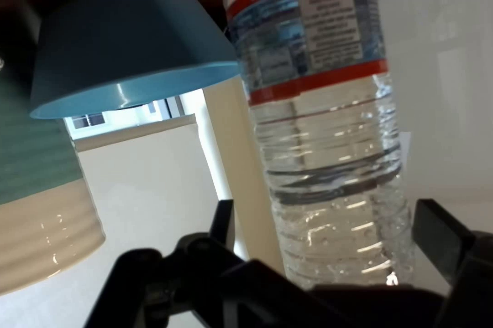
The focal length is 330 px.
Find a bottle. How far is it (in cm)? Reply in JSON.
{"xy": [308, 44], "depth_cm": 11.7}
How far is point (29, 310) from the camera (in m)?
0.81
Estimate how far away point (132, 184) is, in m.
1.07
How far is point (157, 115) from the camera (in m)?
1.19
